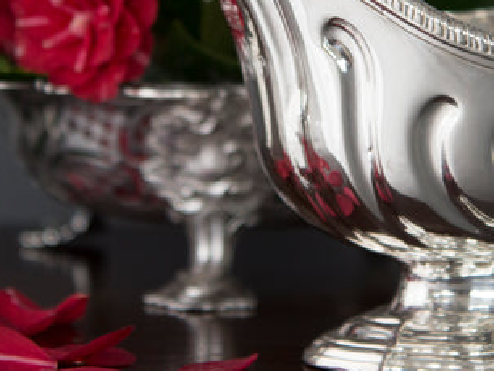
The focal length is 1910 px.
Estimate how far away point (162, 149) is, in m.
0.637
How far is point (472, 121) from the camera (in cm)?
51.8
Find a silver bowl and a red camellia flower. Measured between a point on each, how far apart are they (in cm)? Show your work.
Silver bowl: at (152, 176), depth ≈ 64.1 cm
Red camellia flower: at (68, 13), depth ≈ 61.1 cm
Offset in the image plane ≈ 6.0 cm
Depth offset = 64.1 - 61.1 = 3.0 cm
Straight-line distance = √(offset in the image plane² + depth offset²) = √(6.0² + 3.0²) = 6.7 cm
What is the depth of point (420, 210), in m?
0.523
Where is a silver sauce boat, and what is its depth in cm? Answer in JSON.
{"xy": [470, 97], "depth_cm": 51.8}
